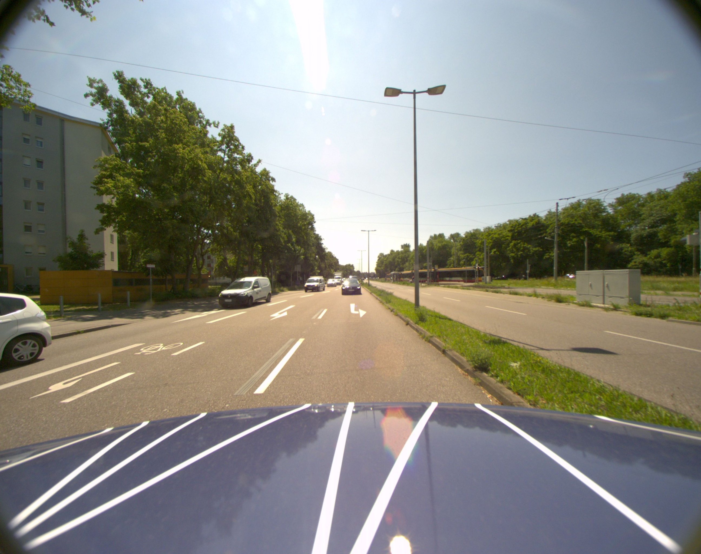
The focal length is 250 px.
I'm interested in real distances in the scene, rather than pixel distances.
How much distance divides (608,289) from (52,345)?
19532 mm

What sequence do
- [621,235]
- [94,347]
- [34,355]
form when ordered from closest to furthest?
[34,355] < [94,347] < [621,235]

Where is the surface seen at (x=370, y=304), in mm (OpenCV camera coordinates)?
(1168, 1489, 15098)

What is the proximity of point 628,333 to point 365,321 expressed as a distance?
25.3 ft

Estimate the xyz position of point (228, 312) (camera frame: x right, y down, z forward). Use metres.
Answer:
(-6.67, 1.75, 13.25)

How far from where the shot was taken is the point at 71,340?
25.2 ft

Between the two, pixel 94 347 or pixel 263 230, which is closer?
pixel 94 347

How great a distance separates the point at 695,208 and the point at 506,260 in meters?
34.6

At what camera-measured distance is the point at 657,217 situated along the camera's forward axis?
183 ft

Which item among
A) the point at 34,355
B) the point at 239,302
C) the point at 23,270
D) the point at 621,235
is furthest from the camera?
the point at 621,235

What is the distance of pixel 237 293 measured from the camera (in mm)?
14028

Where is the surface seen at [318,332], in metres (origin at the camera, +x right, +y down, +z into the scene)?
(-1.03, 1.63, 7.61)

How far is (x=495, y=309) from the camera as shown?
1235 cm

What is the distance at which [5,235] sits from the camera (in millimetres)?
28923

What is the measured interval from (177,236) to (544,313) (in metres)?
21.3

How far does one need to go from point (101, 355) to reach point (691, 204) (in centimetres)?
8722

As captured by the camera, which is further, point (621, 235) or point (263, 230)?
point (621, 235)

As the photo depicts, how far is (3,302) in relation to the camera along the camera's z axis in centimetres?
487

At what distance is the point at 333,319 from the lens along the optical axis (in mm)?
9890

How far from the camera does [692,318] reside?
314 inches

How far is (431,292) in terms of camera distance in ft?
86.2

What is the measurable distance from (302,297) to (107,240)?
33.8 metres

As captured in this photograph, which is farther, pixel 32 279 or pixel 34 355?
pixel 32 279
